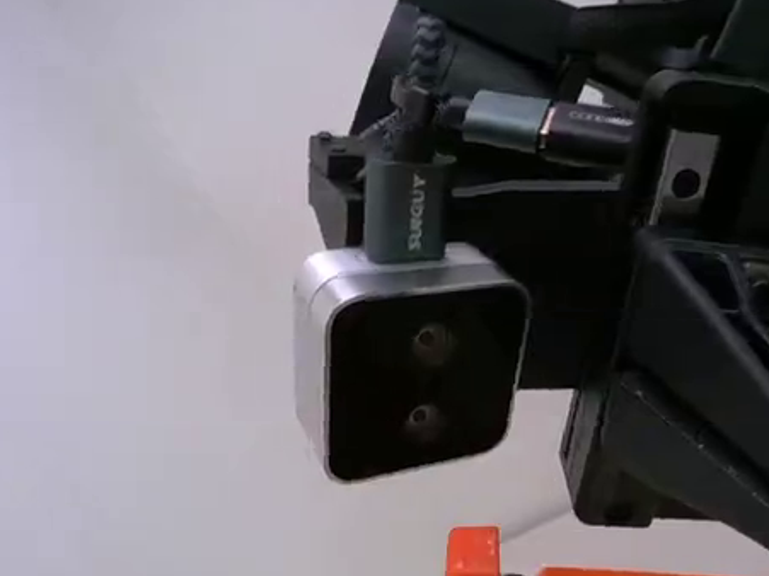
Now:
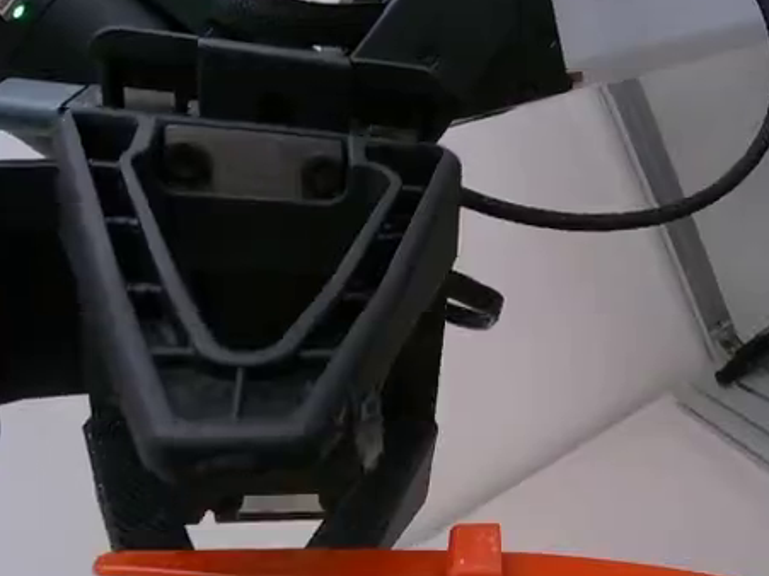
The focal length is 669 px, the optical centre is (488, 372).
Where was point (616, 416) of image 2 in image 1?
out of view
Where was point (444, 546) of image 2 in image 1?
hidden
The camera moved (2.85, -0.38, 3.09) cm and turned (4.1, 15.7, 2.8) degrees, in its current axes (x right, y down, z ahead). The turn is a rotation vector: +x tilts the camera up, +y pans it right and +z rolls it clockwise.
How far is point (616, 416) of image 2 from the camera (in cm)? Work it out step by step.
Same point in image 1: out of view, so can't triangulate
Depth ≈ 99.9 cm
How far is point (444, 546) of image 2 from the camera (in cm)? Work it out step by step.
Same point in image 1: hidden, so can't triangulate
Depth ≈ 94.0 cm
